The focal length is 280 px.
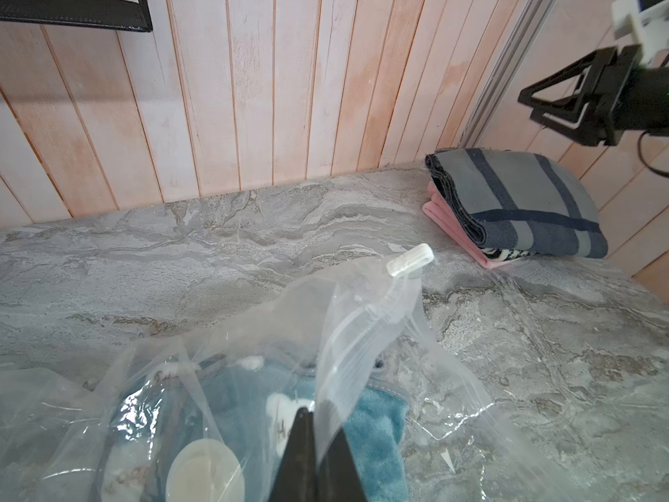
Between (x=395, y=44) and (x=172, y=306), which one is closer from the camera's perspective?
(x=172, y=306)

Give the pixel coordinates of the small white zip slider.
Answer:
(409,260)

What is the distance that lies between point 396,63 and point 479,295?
424 mm

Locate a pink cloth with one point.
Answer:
(453, 226)

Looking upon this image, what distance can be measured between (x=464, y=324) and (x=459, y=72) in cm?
52.4

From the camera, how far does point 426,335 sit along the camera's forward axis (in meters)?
0.386

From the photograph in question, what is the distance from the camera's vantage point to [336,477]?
0.064 m

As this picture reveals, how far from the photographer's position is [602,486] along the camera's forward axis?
30.5 cm

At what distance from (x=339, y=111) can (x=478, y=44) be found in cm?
33.6

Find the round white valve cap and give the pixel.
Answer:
(205, 472)

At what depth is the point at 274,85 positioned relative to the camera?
461mm

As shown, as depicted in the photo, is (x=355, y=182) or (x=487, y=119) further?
(x=487, y=119)

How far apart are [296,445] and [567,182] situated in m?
0.657

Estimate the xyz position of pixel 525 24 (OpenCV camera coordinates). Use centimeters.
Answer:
(39.6, -44.5, 62.7)

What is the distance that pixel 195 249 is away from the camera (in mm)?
405

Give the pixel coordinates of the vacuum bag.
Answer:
[357,330]

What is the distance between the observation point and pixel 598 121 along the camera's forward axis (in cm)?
32.9

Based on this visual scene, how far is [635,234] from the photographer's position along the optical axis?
1.889 ft

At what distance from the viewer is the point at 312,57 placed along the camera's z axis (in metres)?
0.465

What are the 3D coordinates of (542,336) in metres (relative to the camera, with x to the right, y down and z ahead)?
(0.298, 0.117, 0.424)

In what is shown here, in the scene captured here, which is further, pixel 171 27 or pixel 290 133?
pixel 290 133
